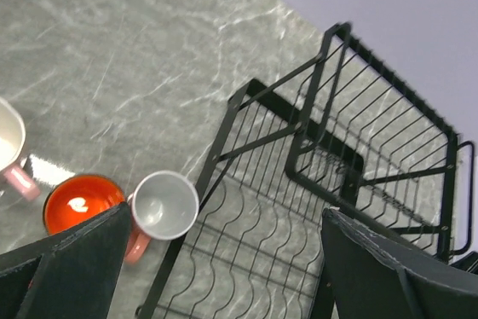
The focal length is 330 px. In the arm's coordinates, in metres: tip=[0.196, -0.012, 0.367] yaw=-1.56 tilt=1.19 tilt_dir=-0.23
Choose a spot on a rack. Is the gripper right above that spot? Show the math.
Rack: at (333, 198)
Spot straight below the gripper: (99, 239)
Gap right in the image ≈ 0.181 m
Gap up in the image ≈ 0.040 m
Image right, in the arm's axes = (cos(yaw), sin(yaw)) = (cos(-1.56), sin(-1.56)) = (0.011, -1.000)
Image up, in the arm's axes = (-sin(yaw), cos(yaw)) = (1.000, 0.011)
Move = gap right * image right + gap up * image up = 0.181 * (0.011, -1.000) + 0.040 * (1.000, 0.011) = (0.042, -0.181) m
Target = tip + move = (0.196, -0.012) + (0.042, -0.181) = (0.238, -0.193) m
Distance to move = sqrt(0.042^2 + (-0.181)^2) = 0.186 m
Lined up (within 0.02 m)? 0.186 >= 0.02, so no
